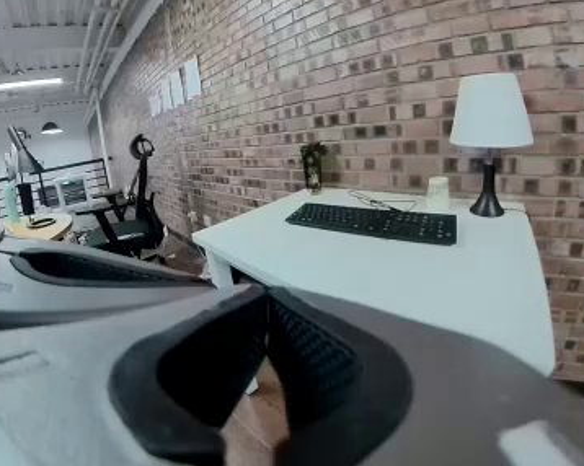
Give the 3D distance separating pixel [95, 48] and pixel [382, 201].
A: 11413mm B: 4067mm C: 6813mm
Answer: B
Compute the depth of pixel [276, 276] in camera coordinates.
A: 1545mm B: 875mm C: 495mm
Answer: C
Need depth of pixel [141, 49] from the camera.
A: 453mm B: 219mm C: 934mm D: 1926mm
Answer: D
